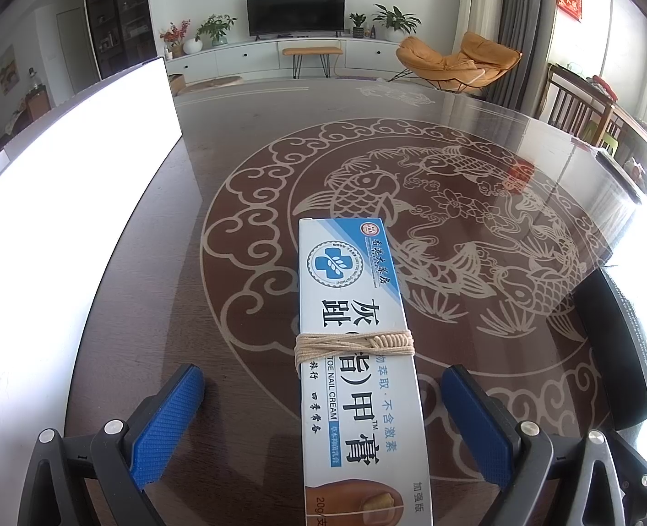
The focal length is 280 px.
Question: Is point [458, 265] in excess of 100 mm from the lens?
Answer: yes

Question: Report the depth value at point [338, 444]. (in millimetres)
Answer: 73

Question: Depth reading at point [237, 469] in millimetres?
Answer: 85

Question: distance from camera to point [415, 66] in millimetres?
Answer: 1471

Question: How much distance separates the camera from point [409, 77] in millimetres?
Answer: 1847

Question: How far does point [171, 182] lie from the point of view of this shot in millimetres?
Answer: 209

